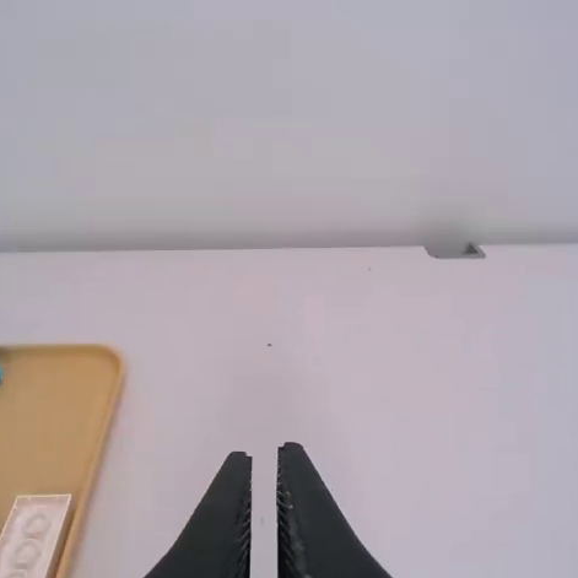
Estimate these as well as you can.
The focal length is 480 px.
Query: what in-plane offset gets the end effector aligned with the studded white brick in the wrist cam view
Result: Left 12.8 cm, down 15.7 cm
Query: Ignoring left-right and up-down, how far ahead of the fingers along the gripper's axis is the studded white brick?
Result: Approx. 10.2 cm
